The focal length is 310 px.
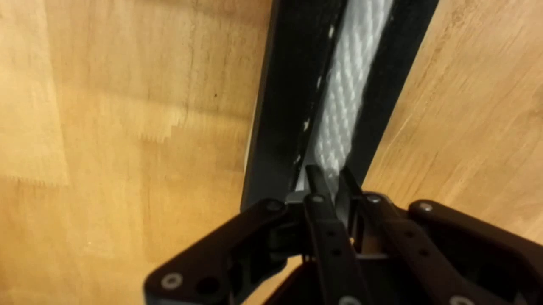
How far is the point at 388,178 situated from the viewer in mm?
240

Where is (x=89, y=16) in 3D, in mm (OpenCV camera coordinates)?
(-107, -80, 181)

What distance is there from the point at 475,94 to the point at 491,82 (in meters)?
0.01

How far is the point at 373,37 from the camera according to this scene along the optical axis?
0.12 metres

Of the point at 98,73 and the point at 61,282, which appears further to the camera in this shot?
the point at 61,282

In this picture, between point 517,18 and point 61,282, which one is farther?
point 61,282

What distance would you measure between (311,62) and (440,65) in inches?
4.46

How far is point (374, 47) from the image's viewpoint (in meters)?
0.12

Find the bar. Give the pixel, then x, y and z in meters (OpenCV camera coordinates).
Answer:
[292, 76], at (0.008, -0.032, 0.128)

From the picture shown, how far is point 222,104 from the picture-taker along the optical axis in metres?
0.21

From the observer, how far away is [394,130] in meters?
0.22

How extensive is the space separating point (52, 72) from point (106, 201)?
0.357ft

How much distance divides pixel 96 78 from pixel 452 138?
24.4 centimetres

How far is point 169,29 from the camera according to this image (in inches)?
7.26

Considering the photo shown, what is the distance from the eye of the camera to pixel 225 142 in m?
0.23

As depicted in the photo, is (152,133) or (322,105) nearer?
(322,105)

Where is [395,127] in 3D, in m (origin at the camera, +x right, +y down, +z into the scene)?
(0.085, -0.019, 0.216)

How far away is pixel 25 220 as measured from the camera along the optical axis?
270 mm

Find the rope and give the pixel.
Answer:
(345,91)
